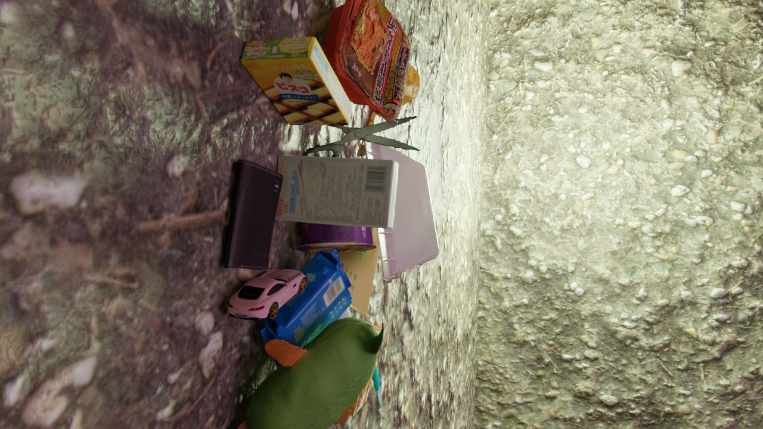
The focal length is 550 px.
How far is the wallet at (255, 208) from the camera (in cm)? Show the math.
Endpoints: (258, 164), (245, 269)
Real span ≈ 12.4 cm
Span in the image = √((258 − 245)² + (269 − 164)²) = 106 px
Distance = focal length × real span / span in the image = 550 × 12.4 / 106 = 64.3 cm
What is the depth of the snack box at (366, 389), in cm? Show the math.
Endpoints: (379, 325), (355, 414)
Real span ≈ 17.1 cm
Span in the image = √((379 − 355)² + (414 − 325)²) = 92 px
Distance = focal length × real span / span in the image = 550 × 17.1 / 92 = 102.2 cm
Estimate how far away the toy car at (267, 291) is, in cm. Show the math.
Endpoints: (240, 318), (293, 269)
Real span ≈ 8.6 cm
Span in the image = √((293 − 240)² + (318 − 269)²) = 72 px
Distance = focal length × real span / span in the image = 550 × 8.6 / 72 = 65.7 cm
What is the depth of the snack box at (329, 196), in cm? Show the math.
Endpoints: (280, 186), (395, 195)
Real span ≈ 14.6 cm
Span in the image = √((395 − 280)² + (195 − 186)²) = 115 px
Distance = focal length × real span / span in the image = 550 × 14.6 / 115 = 69.8 cm
